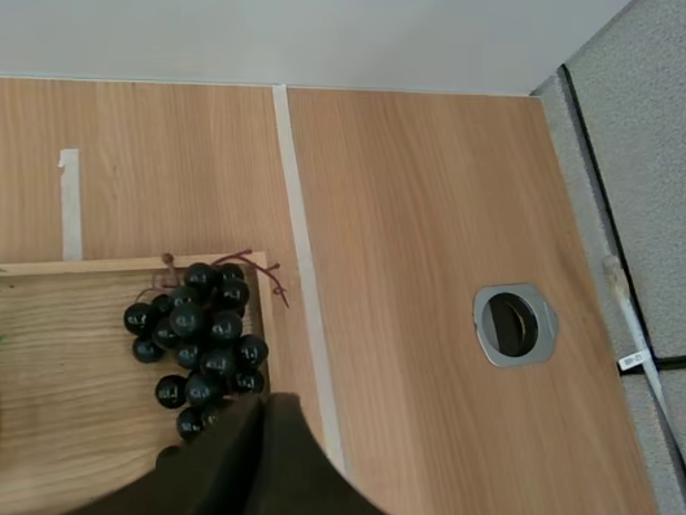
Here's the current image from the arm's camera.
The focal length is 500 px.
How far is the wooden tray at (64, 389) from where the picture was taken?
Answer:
0.309 m
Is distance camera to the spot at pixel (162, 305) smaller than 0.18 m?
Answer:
no
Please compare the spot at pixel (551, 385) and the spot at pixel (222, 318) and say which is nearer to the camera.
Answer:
the spot at pixel (222, 318)
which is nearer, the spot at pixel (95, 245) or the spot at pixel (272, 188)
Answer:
the spot at pixel (95, 245)
